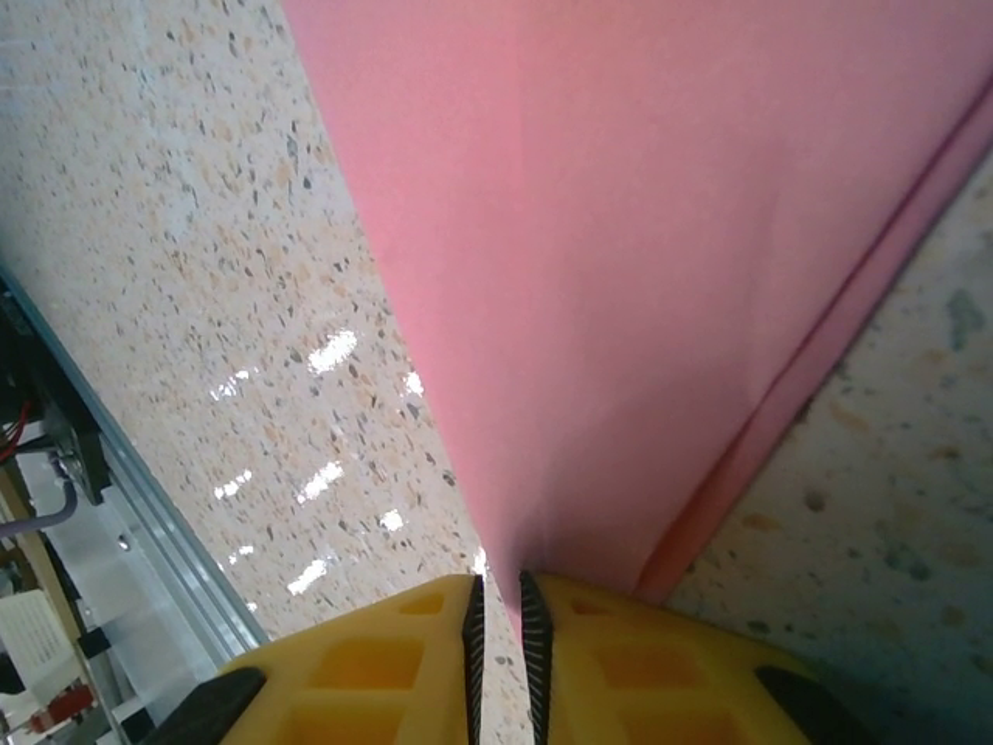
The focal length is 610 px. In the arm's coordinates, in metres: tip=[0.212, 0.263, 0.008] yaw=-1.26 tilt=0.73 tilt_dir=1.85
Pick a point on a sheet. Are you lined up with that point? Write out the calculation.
Sheet: pixel (652, 280)
Where the gripper would land if lowered straight down: (521, 592)
Gap right in the picture ≈ 0.017 m
Gap up in the picture ≈ 0.053 m
Picture right, in the arm's axes = (cos(yaw), sin(yaw)) = (cos(-1.26), sin(-1.26)) = (0.306, -0.952)
Picture up, in the arm's axes = (-sin(yaw), cos(yaw)) = (0.952, 0.306)
Move = gap right × picture right + gap up × picture up = 0.017 × (0.306, -0.952) + 0.053 × (0.952, 0.306) = (0.056, 0.000) m
Goal = tip + move = (0.212, 0.263) + (0.056, 0.000) = (0.268, 0.263) m
Distance to move = √(0.056² + 0.000²) = 0.056 m
Lined up (within 0.02 m)? 0.056 ≥ 0.02, so no
